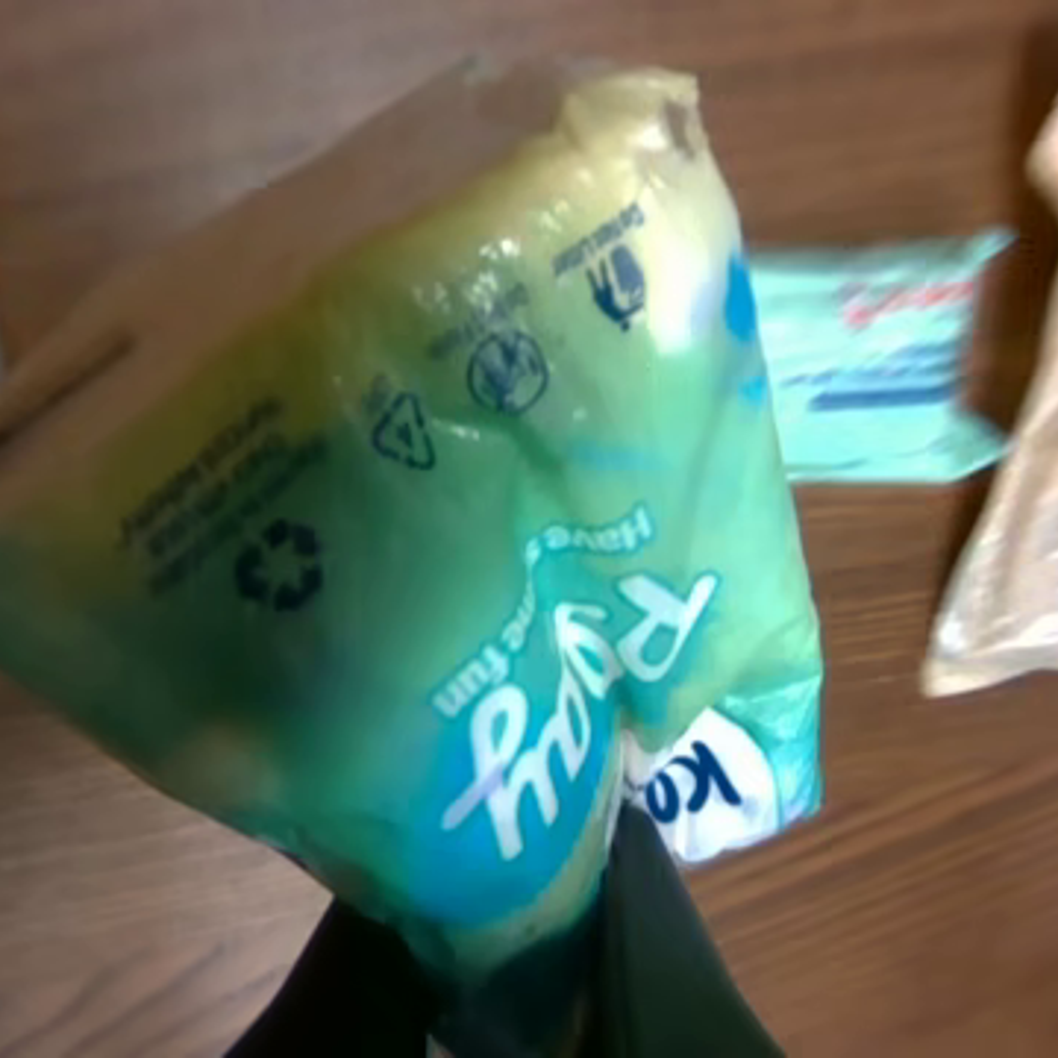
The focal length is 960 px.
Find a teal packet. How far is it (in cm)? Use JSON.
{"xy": [862, 310], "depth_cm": 26.5}
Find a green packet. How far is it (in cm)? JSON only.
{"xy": [374, 542], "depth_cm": 6.0}
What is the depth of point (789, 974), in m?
0.359
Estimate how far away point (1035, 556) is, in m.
0.325
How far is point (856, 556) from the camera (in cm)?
31.8
